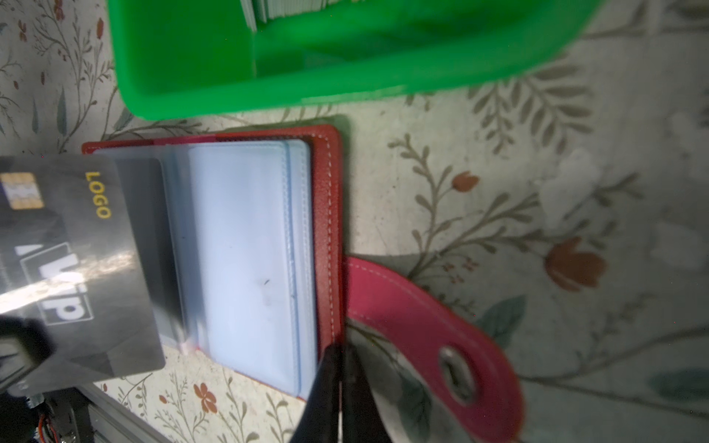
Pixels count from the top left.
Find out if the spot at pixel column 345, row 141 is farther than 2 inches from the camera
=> Yep
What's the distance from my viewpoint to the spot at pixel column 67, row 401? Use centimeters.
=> 22.8
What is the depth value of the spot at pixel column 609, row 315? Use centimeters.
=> 6.1
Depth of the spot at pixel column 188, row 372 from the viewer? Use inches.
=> 5.8
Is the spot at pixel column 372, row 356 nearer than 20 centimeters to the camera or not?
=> Yep
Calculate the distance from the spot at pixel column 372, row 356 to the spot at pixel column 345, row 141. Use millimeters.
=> 73
